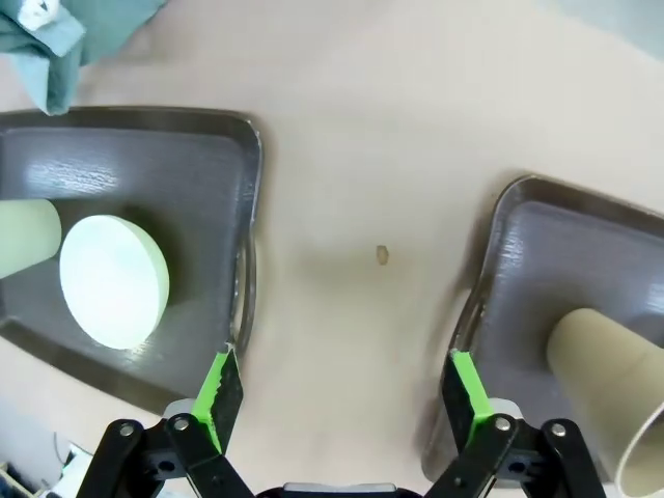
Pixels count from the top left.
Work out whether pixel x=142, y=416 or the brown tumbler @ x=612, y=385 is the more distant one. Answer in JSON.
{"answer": "pixel x=142, y=416"}
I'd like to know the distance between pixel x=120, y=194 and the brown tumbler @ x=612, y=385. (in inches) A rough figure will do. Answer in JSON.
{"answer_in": 16}
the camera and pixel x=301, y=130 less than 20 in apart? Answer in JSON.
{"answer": true}
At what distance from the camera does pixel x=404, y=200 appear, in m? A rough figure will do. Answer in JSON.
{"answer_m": 0.29}
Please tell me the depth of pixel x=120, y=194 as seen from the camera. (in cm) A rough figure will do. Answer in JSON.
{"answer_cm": 31}
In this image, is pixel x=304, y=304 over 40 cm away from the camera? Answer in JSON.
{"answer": false}
